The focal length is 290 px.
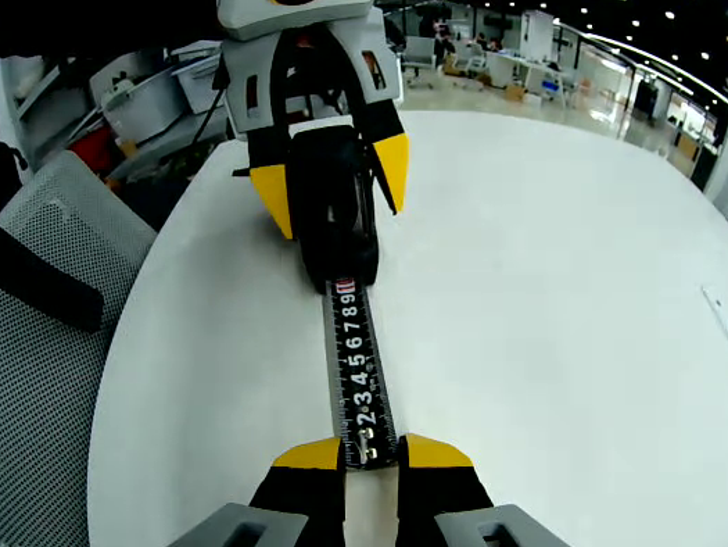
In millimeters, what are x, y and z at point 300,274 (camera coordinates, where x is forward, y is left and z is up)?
(197, 43, 0)

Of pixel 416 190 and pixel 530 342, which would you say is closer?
pixel 530 342

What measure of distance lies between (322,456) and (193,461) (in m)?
0.091

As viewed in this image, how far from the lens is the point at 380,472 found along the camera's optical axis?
108mm

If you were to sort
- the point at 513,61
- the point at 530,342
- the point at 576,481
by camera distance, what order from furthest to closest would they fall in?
the point at 513,61
the point at 530,342
the point at 576,481

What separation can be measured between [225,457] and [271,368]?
0.185 feet

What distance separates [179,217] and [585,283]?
39.0 centimetres

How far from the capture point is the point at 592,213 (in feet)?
0.771

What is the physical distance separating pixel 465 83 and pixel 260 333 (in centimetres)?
460.6

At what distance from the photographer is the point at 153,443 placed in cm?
11.6

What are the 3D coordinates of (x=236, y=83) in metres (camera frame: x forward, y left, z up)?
(0.133, 0.074, 0.111)

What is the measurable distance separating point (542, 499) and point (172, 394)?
21.0 cm

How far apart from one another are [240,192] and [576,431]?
35.0 cm

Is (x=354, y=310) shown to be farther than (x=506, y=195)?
No

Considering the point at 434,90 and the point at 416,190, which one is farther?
the point at 434,90

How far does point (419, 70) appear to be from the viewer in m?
3.449

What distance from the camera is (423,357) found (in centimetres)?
14.8

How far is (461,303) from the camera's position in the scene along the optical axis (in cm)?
17.0

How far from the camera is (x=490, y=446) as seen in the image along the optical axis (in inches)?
4.41

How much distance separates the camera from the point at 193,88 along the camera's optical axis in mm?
862

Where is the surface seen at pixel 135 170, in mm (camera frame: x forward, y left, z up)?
(844, 900, 424)

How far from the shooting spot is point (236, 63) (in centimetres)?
12.7

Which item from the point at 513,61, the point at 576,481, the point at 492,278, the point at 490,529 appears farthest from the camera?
the point at 513,61
